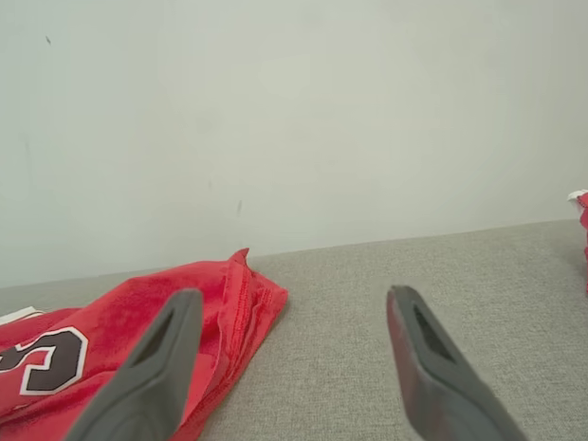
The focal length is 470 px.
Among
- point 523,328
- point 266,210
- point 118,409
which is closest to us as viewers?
point 118,409

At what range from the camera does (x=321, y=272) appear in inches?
16.24

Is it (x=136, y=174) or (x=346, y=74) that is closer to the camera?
(x=346, y=74)

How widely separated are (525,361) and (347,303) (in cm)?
13.3

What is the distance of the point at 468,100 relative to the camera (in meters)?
0.582

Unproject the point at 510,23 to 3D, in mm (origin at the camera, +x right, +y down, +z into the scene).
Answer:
(250, -226, 553)

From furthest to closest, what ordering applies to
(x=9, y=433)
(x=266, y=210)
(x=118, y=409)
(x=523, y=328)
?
(x=266, y=210) > (x=523, y=328) > (x=9, y=433) > (x=118, y=409)

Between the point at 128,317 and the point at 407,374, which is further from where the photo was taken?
the point at 128,317

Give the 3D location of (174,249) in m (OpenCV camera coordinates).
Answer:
(-0.174, 0.043, 0.683)

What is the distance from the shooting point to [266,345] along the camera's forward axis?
0.309 metres

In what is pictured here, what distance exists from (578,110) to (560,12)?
11.5 cm

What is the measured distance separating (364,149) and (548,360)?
401 mm

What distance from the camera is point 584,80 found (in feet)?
1.842

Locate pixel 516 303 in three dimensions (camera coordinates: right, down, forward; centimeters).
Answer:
(15.7, 5.7, 31.2)

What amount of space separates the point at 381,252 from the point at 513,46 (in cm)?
31.6

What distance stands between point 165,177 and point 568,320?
1.711ft

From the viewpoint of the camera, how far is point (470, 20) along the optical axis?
1.824 ft

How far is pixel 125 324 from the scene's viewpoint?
0.291m

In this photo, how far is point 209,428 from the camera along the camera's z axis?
0.810 feet

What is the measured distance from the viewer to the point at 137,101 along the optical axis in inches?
24.48

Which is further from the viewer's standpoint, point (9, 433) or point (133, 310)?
point (133, 310)

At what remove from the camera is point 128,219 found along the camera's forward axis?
2.211 ft

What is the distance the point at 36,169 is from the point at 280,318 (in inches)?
19.49
